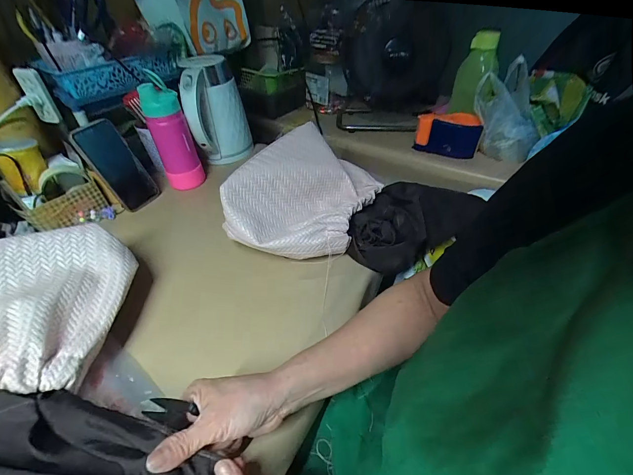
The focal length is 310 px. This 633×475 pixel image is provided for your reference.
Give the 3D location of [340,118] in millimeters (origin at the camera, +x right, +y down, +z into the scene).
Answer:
(77, -381, 1002)

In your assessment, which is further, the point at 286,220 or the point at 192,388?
the point at 286,220

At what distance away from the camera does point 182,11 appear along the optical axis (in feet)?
2.286

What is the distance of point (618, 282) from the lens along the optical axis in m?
0.156

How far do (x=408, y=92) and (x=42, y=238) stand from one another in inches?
36.35

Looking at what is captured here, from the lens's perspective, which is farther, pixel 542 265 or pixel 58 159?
pixel 58 159

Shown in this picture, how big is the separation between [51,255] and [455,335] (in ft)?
1.634

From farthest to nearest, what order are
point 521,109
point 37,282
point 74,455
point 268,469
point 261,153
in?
point 521,109 → point 261,153 → point 37,282 → point 268,469 → point 74,455

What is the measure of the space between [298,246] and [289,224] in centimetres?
6.6

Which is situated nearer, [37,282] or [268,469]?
[268,469]

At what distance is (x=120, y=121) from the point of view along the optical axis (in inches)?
30.73

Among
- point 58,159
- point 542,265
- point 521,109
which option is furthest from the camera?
point 521,109

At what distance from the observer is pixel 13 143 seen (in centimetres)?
58.3

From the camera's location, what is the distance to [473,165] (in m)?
0.777

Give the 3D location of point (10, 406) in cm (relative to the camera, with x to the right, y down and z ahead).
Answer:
(-29.2, 16.1, 29.9)

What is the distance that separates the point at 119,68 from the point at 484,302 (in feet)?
2.544

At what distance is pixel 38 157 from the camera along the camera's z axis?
23.14 inches

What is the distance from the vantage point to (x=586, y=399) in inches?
5.20

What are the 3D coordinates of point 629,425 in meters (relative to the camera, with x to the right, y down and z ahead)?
(0.126, 0.076, 0.127)

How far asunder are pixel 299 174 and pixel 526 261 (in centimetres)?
37.3

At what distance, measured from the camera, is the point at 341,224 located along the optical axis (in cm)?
47.6

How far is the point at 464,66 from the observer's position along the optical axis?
2.614ft

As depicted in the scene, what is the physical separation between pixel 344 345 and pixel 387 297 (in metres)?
0.087
